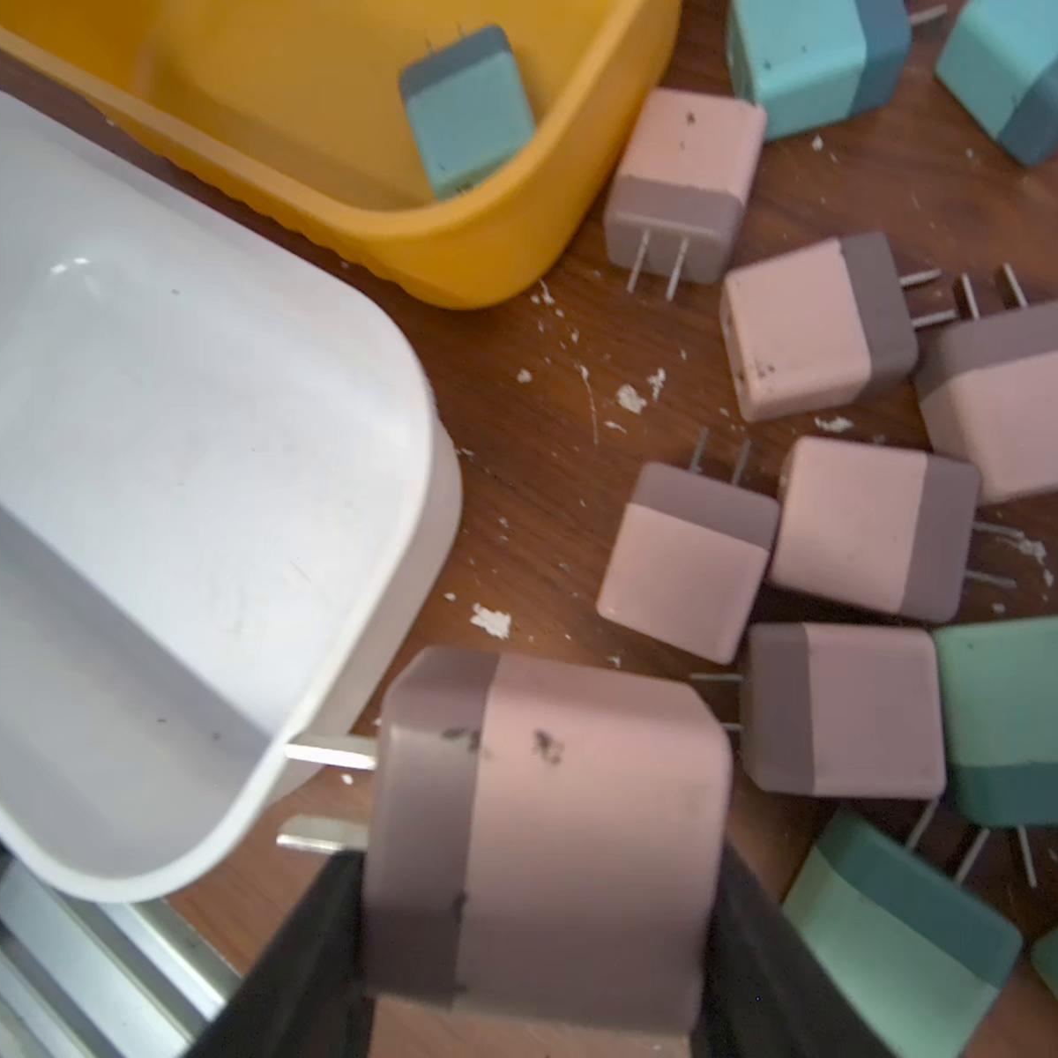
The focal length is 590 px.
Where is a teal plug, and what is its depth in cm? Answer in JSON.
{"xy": [465, 97], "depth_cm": 21.2}
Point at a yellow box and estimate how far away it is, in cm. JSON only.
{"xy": [254, 90], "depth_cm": 27.8}
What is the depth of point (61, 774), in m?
0.177
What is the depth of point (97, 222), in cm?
23.4
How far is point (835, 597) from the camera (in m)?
0.165
